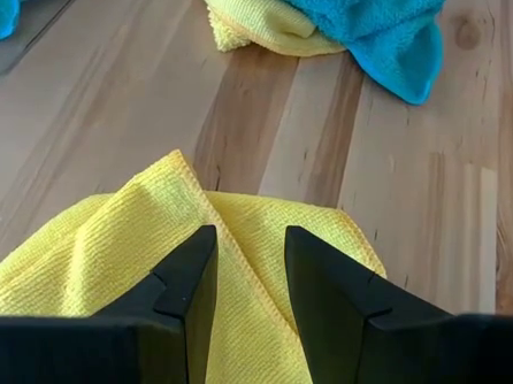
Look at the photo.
how much up/down does the arm need to go, in the gripper frame, to face the yellow towel located at x=127, y=246 straight on
[inches] Tell me briefly.
0.9 inches down relative to the gripper axis.
Along the gripper's forward direction, how far do the fingertips have left to the yellow towel located at x=127, y=246? [inches] Tell me briefly.
1.6 inches along the approach axis.
Relative to the gripper, how far over to the left or right is the yellow towel located at x=127, y=246? [inches] Tell me briefly.
It comes to 1.9 inches to the left.
